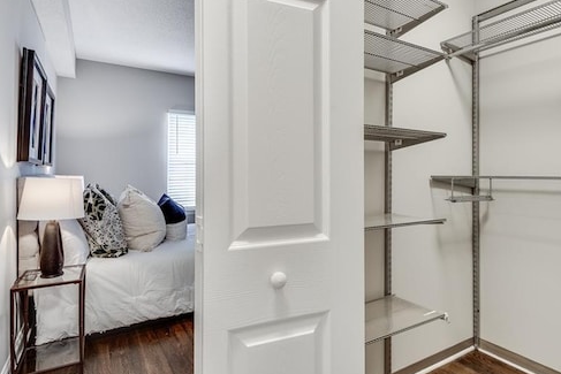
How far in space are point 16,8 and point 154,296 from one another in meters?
1.97

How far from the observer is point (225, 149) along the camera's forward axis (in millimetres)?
935

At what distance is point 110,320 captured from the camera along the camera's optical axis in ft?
8.78

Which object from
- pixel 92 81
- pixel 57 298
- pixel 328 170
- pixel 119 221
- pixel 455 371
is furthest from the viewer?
pixel 92 81

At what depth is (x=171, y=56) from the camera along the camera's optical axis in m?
4.11

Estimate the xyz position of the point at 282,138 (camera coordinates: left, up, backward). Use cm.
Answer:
(-1, 13, -99)

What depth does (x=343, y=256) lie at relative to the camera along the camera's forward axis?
1089 mm

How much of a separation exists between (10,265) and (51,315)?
0.48 metres

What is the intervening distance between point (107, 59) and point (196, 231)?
402 centimetres

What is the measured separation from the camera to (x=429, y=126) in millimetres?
1966

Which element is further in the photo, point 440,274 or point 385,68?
point 440,274

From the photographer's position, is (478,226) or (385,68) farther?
(478,226)

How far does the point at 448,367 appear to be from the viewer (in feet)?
6.71

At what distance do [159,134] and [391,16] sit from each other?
3773 millimetres

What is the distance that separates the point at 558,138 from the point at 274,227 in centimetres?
173

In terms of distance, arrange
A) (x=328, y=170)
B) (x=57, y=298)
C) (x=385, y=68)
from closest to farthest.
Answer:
(x=328, y=170) < (x=385, y=68) < (x=57, y=298)

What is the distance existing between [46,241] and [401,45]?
2.18 m

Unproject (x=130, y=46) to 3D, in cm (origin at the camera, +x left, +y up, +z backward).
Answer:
(152, 144, -380)

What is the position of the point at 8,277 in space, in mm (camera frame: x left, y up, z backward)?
(1433, -477, -2105)

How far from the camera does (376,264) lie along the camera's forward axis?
5.90ft

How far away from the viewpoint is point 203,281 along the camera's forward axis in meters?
0.94

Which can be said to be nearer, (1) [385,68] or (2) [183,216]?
(1) [385,68]

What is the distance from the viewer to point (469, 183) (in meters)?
2.13
